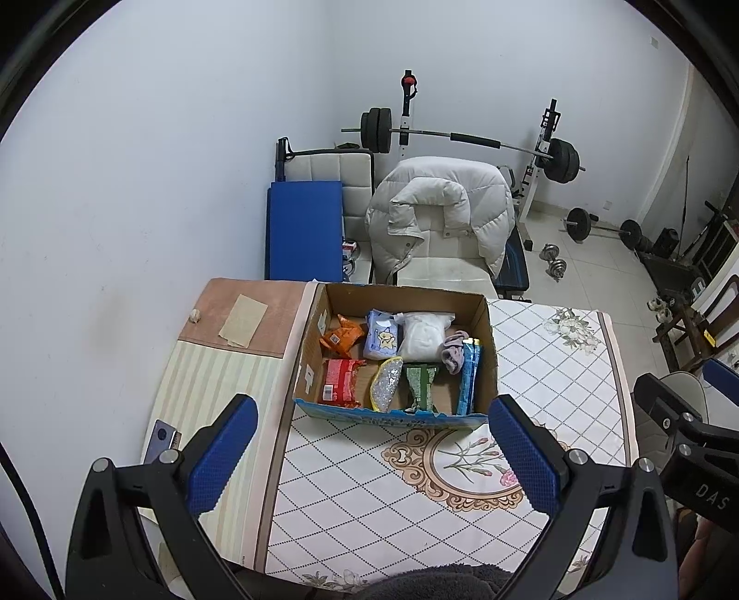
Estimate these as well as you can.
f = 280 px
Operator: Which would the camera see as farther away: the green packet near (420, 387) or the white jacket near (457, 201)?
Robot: The white jacket is more distant.
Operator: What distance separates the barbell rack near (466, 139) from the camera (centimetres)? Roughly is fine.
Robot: Approximately 147 cm.
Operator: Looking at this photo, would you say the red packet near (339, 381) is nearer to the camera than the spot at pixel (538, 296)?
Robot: Yes
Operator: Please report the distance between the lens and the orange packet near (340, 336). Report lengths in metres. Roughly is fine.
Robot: Estimated at 0.55 m.
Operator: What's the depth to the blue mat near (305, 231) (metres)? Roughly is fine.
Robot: 1.03 m, roughly.
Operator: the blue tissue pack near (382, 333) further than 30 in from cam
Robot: No
